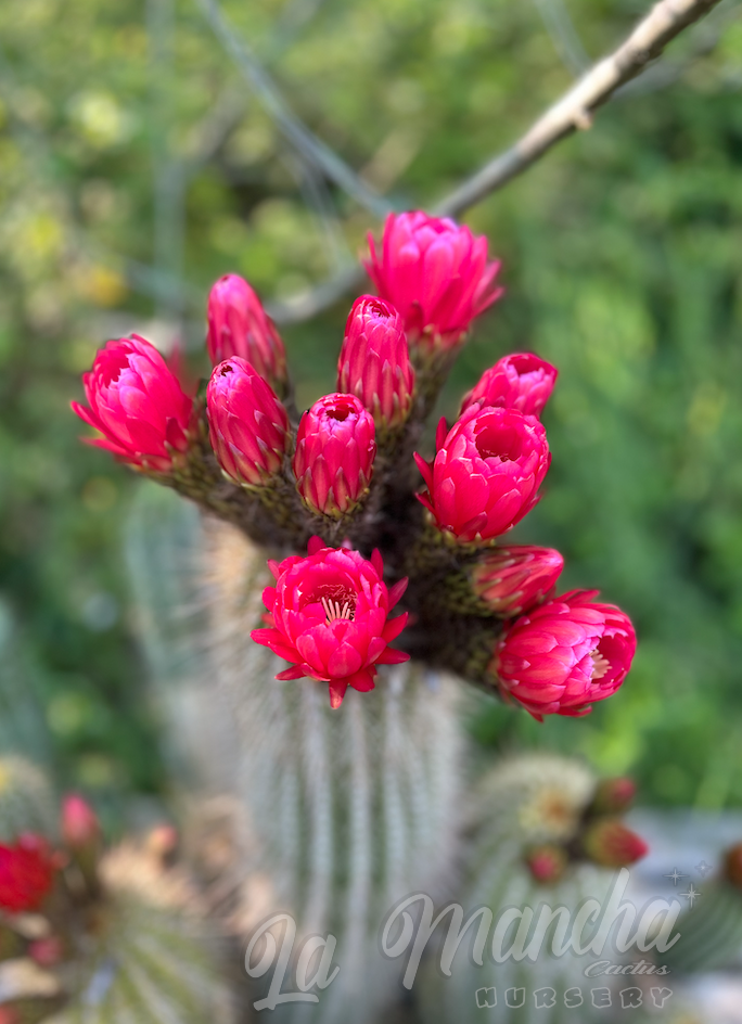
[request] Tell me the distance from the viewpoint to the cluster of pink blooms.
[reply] I'd say 33.0 centimeters.
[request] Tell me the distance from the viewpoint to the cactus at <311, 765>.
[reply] I'd say 46.8 centimeters.
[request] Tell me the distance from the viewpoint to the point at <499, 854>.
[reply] I'd say 53.8 centimeters.
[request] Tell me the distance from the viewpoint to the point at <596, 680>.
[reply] I'd say 33.8 centimeters.
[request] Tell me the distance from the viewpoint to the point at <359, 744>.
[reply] I'd say 45.0 centimeters.
